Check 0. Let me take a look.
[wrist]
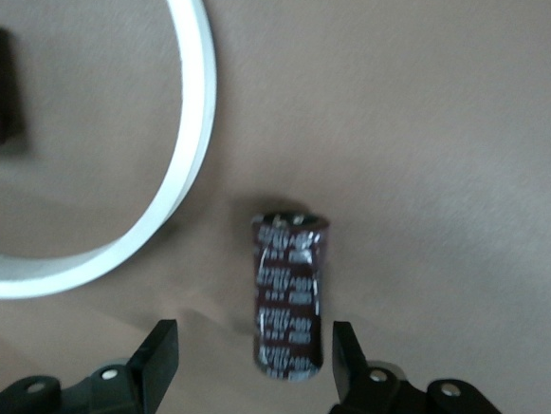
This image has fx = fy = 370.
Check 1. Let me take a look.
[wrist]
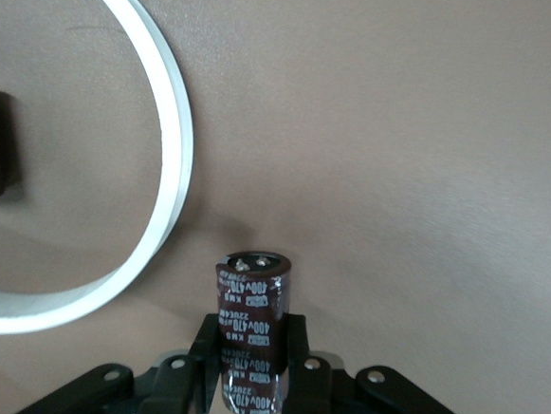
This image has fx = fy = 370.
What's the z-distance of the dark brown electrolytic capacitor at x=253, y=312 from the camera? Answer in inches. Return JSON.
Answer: {"answer_in": 5.5}
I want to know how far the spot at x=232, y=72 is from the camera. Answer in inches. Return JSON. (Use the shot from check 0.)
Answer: {"answer_in": 5.6}
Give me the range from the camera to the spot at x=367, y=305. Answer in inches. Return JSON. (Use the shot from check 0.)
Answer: {"answer_in": 6.5}
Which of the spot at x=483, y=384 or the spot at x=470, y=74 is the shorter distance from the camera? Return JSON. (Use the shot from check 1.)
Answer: {"answer": "spot at x=470, y=74"}
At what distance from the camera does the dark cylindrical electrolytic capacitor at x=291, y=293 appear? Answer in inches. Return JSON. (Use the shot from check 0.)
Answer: {"answer_in": 5.4}
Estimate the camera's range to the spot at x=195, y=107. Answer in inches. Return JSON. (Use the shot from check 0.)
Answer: {"answer_in": 4.9}
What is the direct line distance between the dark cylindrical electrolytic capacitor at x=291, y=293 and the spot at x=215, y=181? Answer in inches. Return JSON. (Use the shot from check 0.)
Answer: {"answer_in": 2.2}
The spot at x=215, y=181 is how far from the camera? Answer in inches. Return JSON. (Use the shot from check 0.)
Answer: {"answer_in": 6.0}
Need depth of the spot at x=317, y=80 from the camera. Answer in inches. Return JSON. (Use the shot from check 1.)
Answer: {"answer_in": 6.2}
